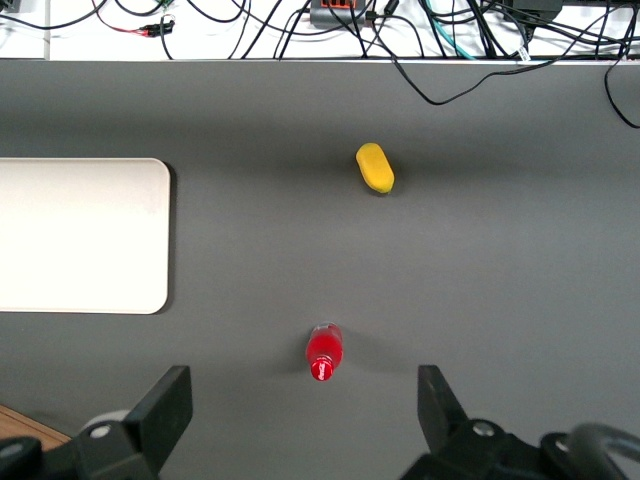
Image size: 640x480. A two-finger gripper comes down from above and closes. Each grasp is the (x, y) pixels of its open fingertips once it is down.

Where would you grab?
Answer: [[356, 179], [390, 162]]

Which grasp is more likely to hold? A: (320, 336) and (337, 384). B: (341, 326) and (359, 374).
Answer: A

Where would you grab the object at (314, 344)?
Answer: [[303, 380], [345, 350]]

